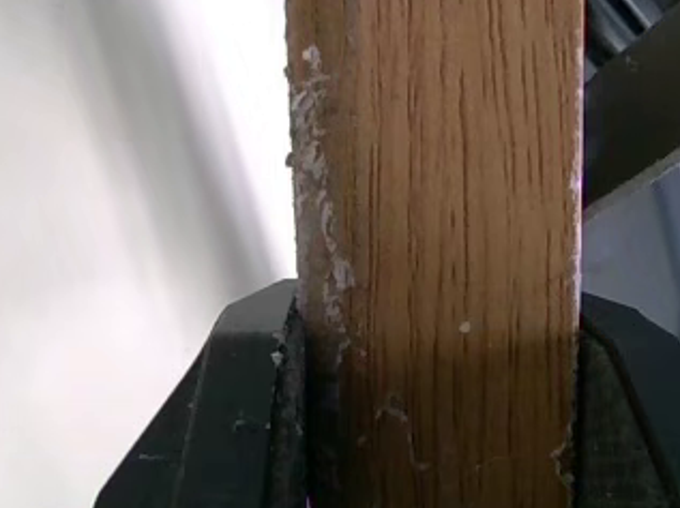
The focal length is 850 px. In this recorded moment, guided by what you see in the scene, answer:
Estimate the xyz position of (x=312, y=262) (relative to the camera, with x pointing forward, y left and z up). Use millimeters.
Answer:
(80, 3, -1)

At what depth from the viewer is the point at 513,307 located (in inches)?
3.03

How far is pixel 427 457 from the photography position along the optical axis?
7.9 centimetres

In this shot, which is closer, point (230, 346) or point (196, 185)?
point (230, 346)

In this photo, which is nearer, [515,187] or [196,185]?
[515,187]

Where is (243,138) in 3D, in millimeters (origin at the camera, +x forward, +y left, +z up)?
(384, 44, 53)

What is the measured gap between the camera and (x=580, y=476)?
0.080 metres

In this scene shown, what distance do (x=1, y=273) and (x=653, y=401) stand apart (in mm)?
159

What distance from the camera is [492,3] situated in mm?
75

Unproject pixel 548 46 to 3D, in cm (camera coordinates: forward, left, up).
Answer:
(7.6, -1.9, 1.9)

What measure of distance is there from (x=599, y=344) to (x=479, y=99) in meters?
0.025

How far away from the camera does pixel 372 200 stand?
0.249 feet

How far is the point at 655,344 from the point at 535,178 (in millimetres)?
19

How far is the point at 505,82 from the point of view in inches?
2.98

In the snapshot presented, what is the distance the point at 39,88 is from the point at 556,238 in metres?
0.187

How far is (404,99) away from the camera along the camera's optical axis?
75 mm

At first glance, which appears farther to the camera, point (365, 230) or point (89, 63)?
point (89, 63)

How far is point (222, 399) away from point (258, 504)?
1.2cm

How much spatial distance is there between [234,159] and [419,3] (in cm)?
29.6

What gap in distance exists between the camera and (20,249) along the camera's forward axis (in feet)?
0.659

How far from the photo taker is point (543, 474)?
0.079 meters
